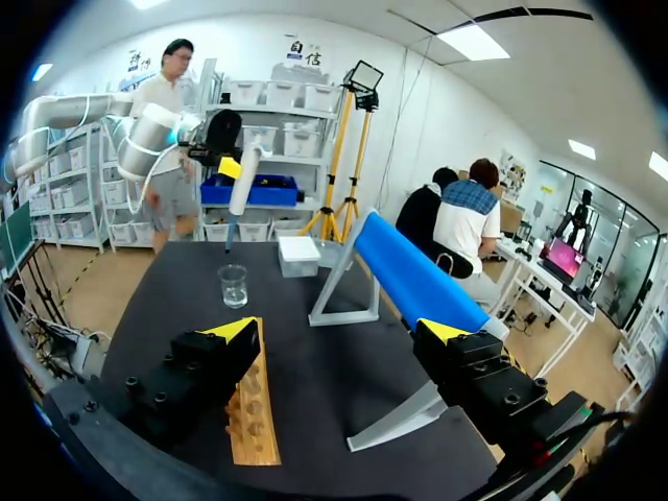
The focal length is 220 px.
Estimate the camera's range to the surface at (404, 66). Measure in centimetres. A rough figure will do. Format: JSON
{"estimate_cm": 194}
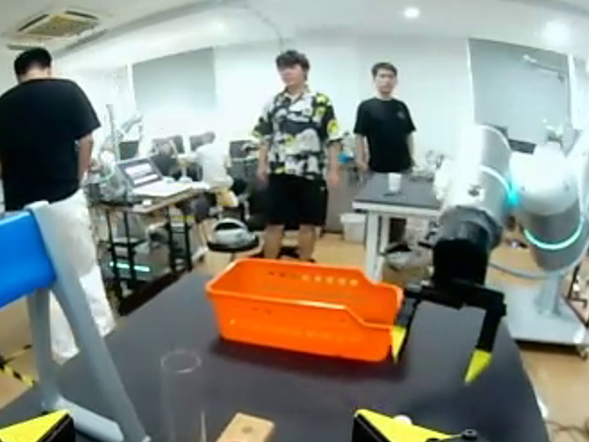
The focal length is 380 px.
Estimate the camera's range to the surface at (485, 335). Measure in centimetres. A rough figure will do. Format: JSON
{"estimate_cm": 38}
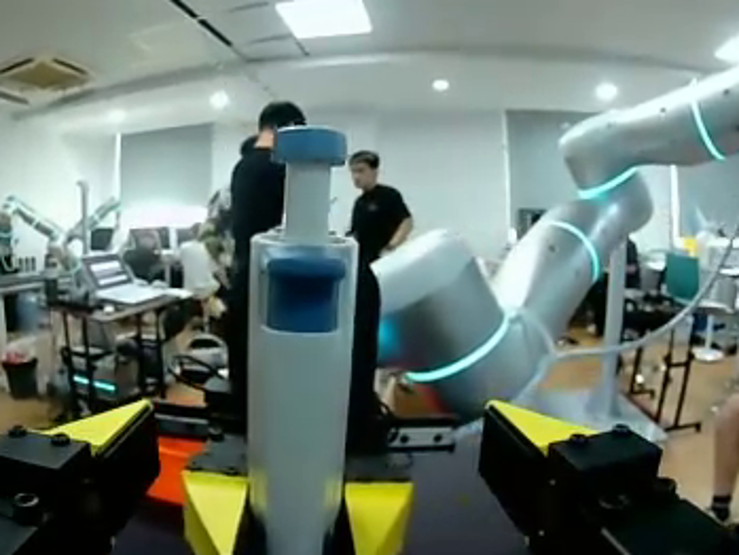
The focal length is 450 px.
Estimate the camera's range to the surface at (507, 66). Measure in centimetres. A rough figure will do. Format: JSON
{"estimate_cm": 359}
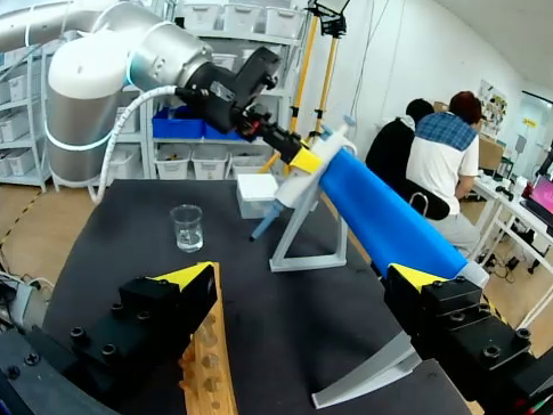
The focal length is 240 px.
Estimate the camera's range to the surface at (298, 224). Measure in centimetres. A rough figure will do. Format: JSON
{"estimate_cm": 43}
